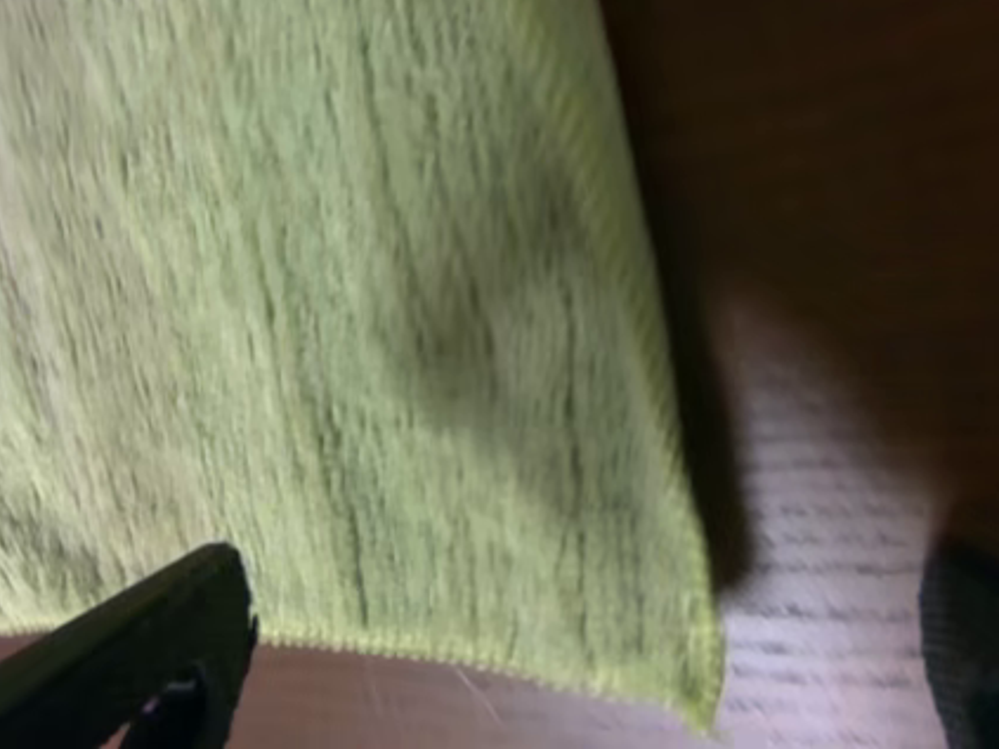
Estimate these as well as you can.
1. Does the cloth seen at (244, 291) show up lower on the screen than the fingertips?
no
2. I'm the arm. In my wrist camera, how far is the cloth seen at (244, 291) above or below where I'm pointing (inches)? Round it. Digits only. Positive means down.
-1
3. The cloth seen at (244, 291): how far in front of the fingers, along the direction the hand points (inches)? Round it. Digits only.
2
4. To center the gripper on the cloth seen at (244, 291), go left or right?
left
